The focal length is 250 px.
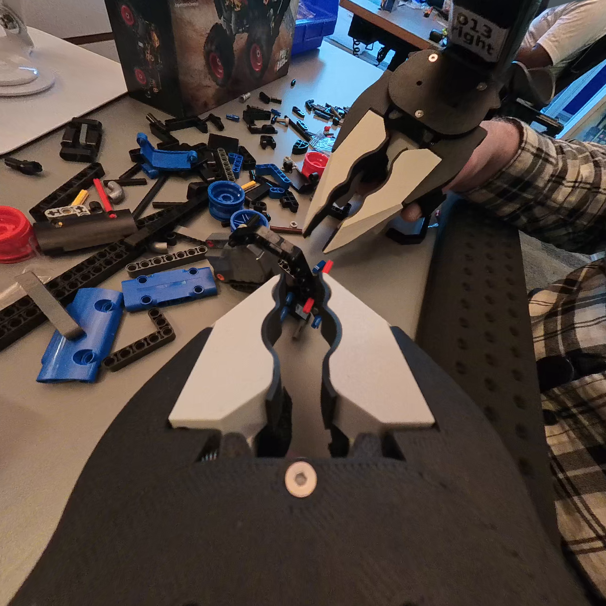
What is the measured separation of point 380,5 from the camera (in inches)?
55.11

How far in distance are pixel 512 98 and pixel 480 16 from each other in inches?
20.19

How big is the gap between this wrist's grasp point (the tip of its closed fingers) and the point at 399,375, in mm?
89

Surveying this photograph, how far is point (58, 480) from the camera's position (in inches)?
4.60

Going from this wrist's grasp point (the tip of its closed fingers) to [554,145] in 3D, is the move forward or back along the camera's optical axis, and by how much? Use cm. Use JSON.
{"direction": "forward", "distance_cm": 11.0}

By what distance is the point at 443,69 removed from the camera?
17.8cm

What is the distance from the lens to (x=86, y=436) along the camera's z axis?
0.128 m

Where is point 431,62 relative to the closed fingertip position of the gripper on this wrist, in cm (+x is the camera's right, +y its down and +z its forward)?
(9.1, -15.5, 2.9)

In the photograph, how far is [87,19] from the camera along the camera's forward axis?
0.359 m

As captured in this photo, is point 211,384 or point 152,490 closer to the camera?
point 152,490

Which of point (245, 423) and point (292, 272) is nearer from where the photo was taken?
point (245, 423)

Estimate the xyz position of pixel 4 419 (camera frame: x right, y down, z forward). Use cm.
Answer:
(-14.5, 5.7, 12.3)

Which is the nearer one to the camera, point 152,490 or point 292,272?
point 152,490

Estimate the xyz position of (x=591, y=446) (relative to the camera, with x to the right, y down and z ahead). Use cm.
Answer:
(19.3, 9.6, 16.9)

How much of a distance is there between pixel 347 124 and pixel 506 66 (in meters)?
0.107

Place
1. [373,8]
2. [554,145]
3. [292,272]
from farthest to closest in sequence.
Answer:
[373,8] → [554,145] → [292,272]

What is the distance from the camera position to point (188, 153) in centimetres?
24.0

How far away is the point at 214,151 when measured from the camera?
269 mm

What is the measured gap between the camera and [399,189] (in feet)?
0.594

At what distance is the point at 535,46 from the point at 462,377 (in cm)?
191.3

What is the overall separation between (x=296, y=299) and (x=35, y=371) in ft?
0.483

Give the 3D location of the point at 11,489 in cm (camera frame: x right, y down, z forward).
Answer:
(-12.8, 8.2, 11.2)

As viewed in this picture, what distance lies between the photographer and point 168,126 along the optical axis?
0.268 metres

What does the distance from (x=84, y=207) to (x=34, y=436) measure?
154 millimetres

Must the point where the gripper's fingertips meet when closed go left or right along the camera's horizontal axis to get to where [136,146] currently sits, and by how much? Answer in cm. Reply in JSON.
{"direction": "left", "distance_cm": 16.2}

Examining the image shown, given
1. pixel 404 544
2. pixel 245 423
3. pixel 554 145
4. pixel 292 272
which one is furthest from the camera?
pixel 554 145

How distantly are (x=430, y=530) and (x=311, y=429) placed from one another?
12.0 cm
